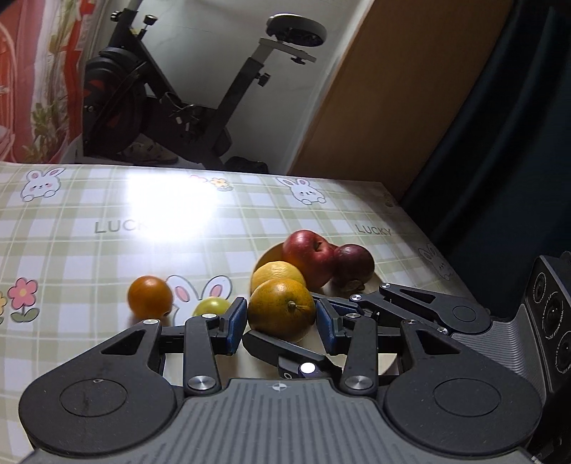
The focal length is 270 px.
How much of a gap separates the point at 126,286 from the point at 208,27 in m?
1.167

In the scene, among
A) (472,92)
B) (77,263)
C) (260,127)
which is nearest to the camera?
(77,263)

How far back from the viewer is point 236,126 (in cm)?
118.9

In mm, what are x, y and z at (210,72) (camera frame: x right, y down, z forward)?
(-317, -760, 1008)

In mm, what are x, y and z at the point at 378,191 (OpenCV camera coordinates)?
(242, -121, 617)

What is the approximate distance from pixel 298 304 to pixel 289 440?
0.089m

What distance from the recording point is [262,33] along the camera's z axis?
0.875m

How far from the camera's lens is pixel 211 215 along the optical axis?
13.82 inches

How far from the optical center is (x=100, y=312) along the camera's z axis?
203 millimetres

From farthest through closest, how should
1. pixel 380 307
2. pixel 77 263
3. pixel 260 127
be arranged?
pixel 260 127 → pixel 77 263 → pixel 380 307

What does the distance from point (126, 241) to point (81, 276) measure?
7.0 cm

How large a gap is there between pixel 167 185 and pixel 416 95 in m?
0.564

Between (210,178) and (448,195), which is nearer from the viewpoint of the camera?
(210,178)

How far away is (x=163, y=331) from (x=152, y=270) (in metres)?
0.190

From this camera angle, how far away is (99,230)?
263mm

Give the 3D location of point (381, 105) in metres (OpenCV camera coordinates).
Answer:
(0.236, -0.313, 0.530)

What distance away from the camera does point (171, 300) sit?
0.219 metres

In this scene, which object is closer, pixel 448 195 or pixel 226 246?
pixel 226 246

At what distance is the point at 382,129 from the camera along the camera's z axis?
569mm

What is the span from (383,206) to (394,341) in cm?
51.5

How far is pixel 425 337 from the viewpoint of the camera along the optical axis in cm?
8.1

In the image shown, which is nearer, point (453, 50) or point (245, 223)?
point (245, 223)

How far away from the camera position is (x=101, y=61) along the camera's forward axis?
2.252ft
